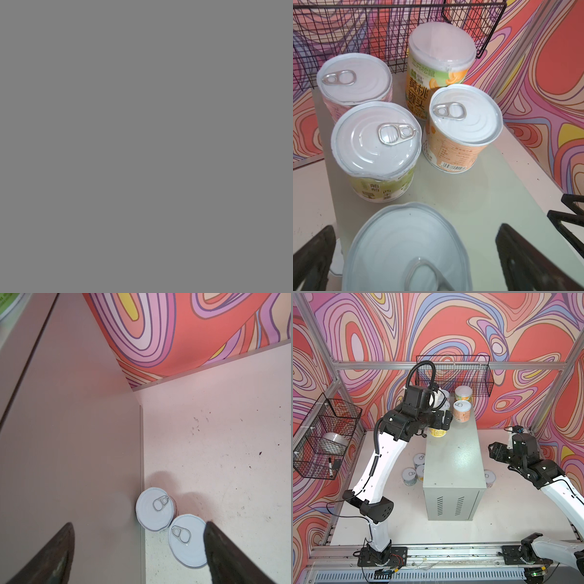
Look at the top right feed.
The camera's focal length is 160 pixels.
The pink can at x=354, y=80: nearer than 6 cm to the end effector's fingertips?
No.
Along the direction of approach, how far does the orange can at x=462, y=120 lie ahead of the tips (cm)? Just the number.
9.0
Compute the up-down displacement of the orange can at x=462, y=120 from the gripper's pointing axis in the gripper's frame. (Unit: cm)
up by 3.4
